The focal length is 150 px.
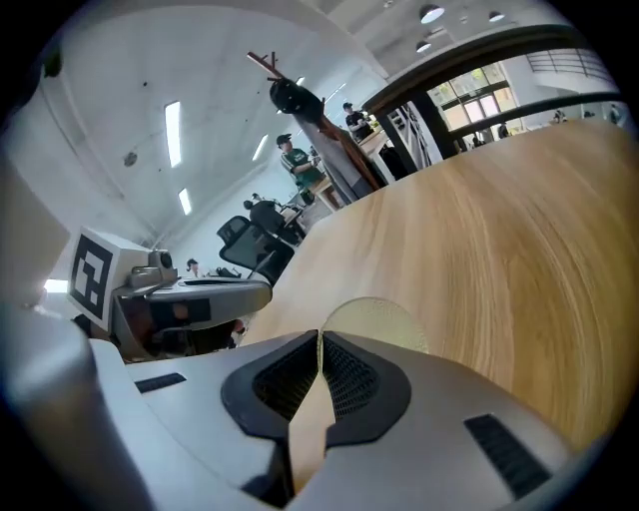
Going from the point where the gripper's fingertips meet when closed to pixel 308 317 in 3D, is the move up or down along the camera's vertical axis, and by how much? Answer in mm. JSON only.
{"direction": "down", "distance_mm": 78}

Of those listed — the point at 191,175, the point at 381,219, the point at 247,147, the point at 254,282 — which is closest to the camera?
the point at 254,282

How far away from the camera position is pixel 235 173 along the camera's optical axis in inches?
169.04

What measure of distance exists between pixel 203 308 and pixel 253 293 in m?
0.045

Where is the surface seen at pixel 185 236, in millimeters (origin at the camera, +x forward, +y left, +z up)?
(3606, 4141, 609)

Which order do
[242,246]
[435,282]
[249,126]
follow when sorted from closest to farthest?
[435,282], [242,246], [249,126]

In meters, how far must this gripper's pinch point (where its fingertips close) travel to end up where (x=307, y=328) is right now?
0.198

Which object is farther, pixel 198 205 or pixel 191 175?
pixel 198 205

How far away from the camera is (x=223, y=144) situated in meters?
3.250

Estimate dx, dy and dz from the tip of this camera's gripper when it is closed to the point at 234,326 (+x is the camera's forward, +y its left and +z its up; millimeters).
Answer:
(44, 95, -30)

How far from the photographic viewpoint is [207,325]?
10.2cm

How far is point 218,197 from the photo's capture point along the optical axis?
165.50 inches

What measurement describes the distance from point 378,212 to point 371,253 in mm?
150

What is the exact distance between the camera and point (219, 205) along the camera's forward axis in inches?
168.14

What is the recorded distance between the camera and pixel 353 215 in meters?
0.482

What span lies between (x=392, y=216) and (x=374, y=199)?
15.9 centimetres

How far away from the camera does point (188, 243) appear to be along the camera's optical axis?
3.659m

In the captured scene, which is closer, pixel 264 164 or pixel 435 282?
pixel 435 282

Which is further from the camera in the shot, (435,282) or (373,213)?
(373,213)

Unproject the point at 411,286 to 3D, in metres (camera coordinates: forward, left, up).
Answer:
(0.185, -0.125, -0.043)

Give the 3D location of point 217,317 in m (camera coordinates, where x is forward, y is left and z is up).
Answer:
(0.108, 0.089, -0.053)

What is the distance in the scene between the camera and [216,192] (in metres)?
4.133

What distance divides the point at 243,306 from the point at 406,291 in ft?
0.653

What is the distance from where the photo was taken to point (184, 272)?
3.387 m

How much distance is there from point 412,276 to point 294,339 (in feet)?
0.600

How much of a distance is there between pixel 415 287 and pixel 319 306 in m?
0.191

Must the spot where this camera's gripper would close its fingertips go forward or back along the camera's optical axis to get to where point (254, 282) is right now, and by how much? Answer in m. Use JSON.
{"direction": "forward", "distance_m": 0.030}
